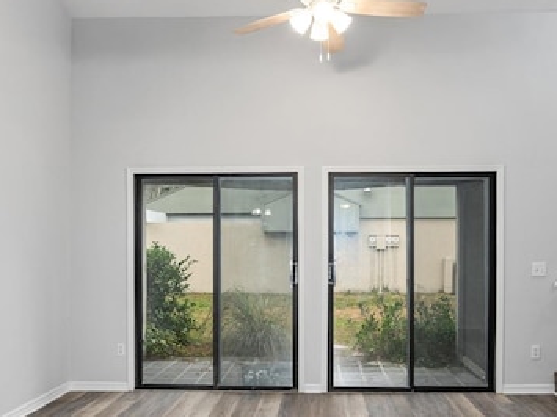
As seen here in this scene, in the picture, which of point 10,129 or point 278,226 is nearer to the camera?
point 10,129

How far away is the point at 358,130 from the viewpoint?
14.4 ft

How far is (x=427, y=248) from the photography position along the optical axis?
431cm

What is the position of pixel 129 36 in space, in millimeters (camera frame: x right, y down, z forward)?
(-1347, -1551, 4673)

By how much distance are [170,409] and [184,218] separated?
1.69 m

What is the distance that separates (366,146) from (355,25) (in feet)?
3.53

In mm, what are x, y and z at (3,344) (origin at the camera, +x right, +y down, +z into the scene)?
(-1991, 1000, 3589)

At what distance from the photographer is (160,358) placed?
4.49 metres

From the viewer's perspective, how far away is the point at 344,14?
2916 millimetres

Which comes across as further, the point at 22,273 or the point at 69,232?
the point at 69,232

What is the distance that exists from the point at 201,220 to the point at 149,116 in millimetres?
1049

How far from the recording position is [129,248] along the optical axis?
4509 millimetres

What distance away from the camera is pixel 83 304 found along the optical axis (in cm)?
450

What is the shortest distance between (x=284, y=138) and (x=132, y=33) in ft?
5.58

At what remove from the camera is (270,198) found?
177 inches

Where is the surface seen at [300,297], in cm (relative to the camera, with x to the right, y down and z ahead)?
(21, 81, 432)

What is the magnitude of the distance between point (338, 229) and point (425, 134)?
1167 millimetres

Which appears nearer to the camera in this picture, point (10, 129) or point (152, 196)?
point (10, 129)

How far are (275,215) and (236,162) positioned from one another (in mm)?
599

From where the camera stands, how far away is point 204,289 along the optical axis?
4.50 metres

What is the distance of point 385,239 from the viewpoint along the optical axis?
4.35 meters
